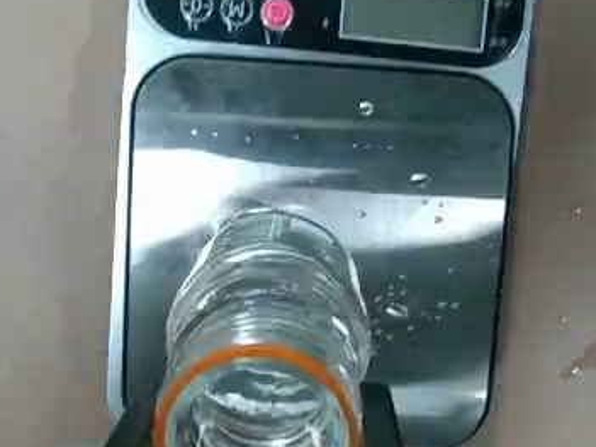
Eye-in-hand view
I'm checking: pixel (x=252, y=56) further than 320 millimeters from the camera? No.
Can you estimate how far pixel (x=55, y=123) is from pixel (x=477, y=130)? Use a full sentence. Going straight from pixel (x=477, y=130) to pixel (x=55, y=123) covers 162 millimeters.
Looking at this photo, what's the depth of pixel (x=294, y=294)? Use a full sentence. Pixel (x=294, y=294) has a depth from the camera of 148 millimeters.
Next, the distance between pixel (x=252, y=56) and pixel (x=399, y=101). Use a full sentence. The actual distance between pixel (x=252, y=56) and pixel (x=399, y=101) is close to 57 millimeters.
